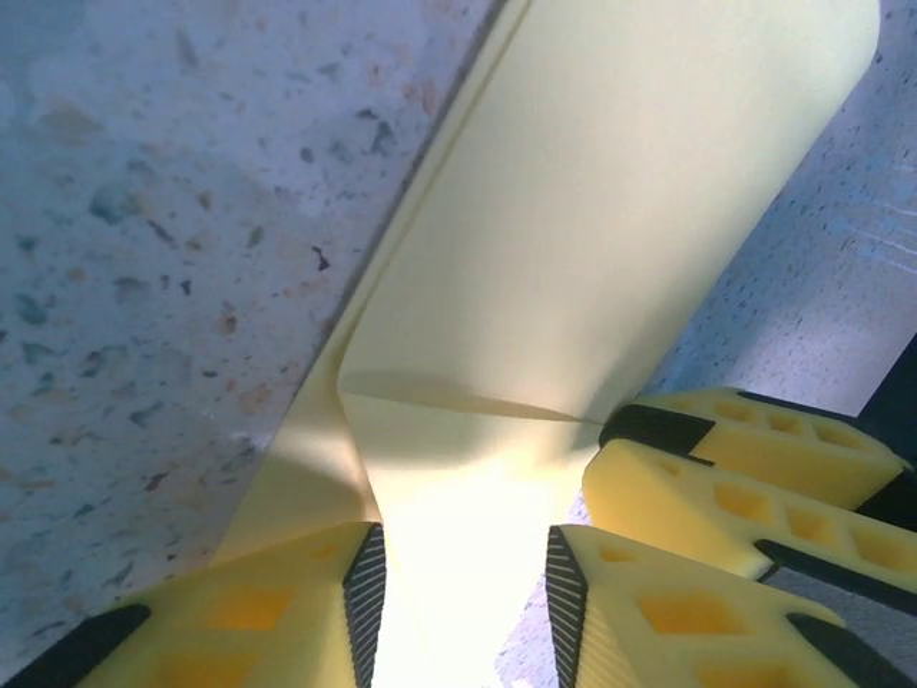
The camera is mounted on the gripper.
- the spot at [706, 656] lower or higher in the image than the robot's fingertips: Lower.
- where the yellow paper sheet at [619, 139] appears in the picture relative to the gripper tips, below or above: Above.
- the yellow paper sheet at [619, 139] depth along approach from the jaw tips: 27 mm.
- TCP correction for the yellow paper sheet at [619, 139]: 24 mm to the right / 61 mm up.
